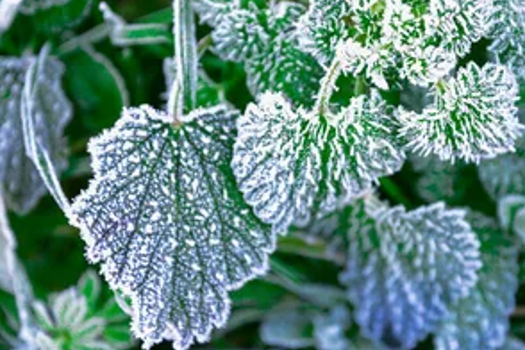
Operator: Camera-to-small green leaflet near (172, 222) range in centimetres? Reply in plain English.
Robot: The small green leaflet near (172, 222) sits about 26.6 cm away.
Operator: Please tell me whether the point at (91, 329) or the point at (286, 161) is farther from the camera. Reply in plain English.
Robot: The point at (91, 329) is the more distant one.
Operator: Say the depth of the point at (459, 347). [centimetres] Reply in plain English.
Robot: 30.4 cm, roughly.
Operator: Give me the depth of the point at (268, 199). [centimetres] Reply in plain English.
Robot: Roughly 26.4 cm from the viewpoint.
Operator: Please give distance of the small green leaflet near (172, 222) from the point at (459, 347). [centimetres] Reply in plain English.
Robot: Somewhere around 6.8 cm.
